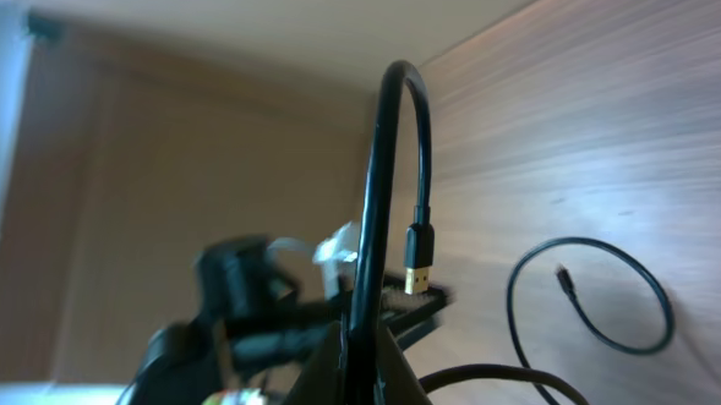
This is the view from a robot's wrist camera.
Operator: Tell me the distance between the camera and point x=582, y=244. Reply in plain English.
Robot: The estimated depth of point x=582, y=244 from the camera is 443 mm.
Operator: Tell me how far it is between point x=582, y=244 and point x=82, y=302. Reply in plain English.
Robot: The straight-line distance between point x=582, y=244 and point x=82, y=302 is 955 mm.
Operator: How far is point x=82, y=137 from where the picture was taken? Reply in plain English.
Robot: Judging by eye, point x=82, y=137 is 832 mm from the camera.
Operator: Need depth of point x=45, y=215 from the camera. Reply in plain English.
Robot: The depth of point x=45, y=215 is 818 mm.
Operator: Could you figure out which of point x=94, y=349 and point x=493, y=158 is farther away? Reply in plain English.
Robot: In this photo, of point x=94, y=349 and point x=493, y=158, the more distant one is point x=94, y=349.
